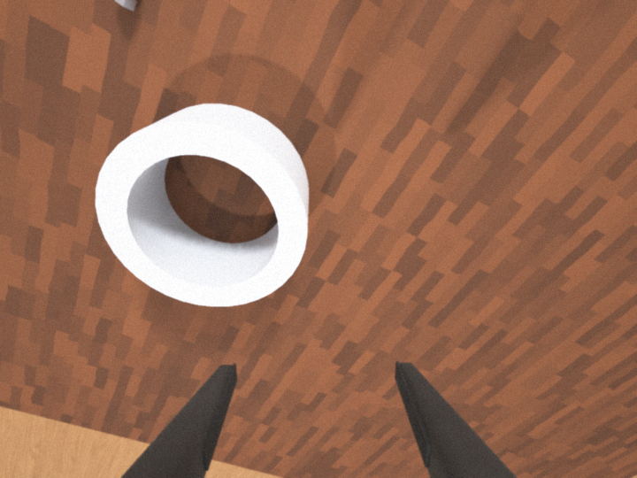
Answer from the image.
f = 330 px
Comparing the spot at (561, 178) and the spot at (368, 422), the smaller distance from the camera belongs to the spot at (561, 178).
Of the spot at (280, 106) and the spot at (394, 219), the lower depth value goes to the spot at (280, 106).
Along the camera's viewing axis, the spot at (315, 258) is 23.8 centimeters out.
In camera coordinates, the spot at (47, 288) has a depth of 25.0 centimeters.
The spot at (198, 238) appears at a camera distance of 22.3 centimeters.
